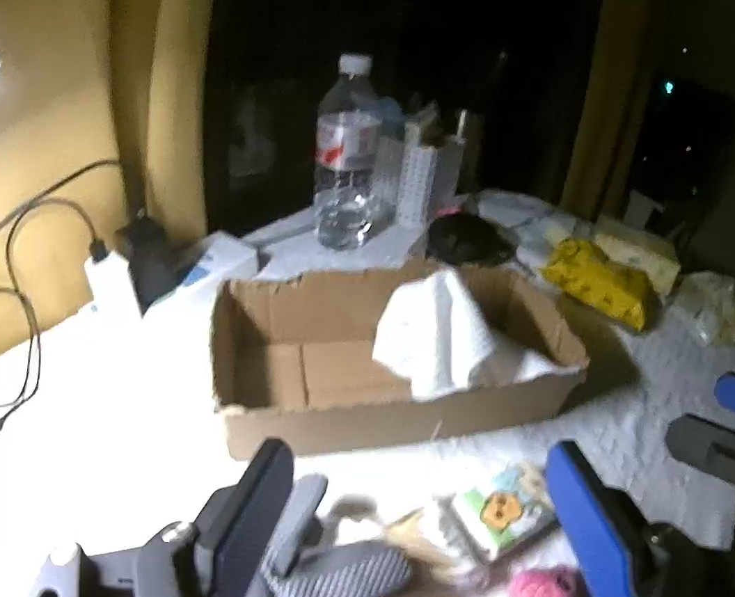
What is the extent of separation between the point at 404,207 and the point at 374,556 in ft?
1.474

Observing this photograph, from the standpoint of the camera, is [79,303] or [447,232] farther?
[447,232]

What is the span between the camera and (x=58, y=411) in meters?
0.274

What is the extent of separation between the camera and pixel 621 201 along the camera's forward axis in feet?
3.198

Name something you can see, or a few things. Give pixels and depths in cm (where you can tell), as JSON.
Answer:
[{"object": "cardboard box", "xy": [350, 425], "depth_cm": 25.5}, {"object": "cartoon tissue pack", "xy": [502, 512], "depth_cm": 22.7}, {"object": "yellow wipes pack", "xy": [599, 282], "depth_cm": 42.1}, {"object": "white towel", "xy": [439, 335], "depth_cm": 25.9}, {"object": "water bottle", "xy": [346, 168]}]

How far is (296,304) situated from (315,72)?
0.381m

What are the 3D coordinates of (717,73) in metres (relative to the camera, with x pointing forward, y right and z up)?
(1.242, 1.526, 1.092)

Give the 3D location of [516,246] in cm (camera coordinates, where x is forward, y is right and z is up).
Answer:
(53.2, 19.2, 7.0)

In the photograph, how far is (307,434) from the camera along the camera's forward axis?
25.4cm

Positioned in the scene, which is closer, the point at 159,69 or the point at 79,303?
the point at 159,69

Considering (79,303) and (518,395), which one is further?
(79,303)

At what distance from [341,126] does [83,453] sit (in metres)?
0.373

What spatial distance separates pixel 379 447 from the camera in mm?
288

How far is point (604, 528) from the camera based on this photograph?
6.8 centimetres

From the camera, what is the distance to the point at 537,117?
2.899 ft

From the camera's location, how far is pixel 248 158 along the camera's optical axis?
0.677 metres

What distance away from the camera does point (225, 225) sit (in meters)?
0.523

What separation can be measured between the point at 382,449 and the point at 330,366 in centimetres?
8.6
